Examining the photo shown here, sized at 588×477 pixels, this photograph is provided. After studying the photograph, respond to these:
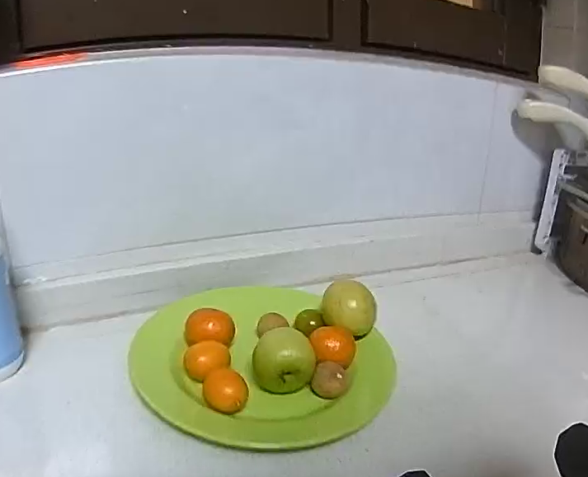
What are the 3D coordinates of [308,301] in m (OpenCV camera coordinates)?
(0.015, 0.062, 0.502)

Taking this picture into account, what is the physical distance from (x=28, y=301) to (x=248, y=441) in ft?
0.873

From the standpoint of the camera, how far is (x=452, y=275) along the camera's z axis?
2.098 ft

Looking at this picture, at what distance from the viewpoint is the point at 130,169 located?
455mm

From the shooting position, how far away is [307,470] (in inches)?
12.60

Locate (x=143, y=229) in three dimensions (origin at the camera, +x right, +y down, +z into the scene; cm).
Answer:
(-14.6, -1.1, 48.1)

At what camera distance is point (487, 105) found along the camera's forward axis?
62.8 centimetres

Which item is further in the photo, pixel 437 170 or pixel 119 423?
pixel 437 170

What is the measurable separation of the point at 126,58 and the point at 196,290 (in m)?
0.243

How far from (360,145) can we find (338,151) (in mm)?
29

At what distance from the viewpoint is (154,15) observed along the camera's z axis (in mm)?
475

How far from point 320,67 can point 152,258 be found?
0.262 metres

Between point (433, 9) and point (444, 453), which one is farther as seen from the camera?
point (433, 9)

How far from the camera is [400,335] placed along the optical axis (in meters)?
0.494

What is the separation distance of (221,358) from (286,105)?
0.862ft

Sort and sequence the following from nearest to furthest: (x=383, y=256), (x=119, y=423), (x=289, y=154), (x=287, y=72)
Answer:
(x=119, y=423), (x=287, y=72), (x=289, y=154), (x=383, y=256)

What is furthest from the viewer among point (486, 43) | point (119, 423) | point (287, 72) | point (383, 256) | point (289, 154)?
point (486, 43)

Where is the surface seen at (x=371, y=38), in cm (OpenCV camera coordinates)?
(10.4, -24.9, 59.3)

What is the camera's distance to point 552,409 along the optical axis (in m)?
0.403

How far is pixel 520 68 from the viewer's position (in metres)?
0.727

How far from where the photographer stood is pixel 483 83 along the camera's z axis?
2.006 ft

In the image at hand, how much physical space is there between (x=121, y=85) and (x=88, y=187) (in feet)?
0.330

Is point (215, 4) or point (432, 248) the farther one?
point (432, 248)
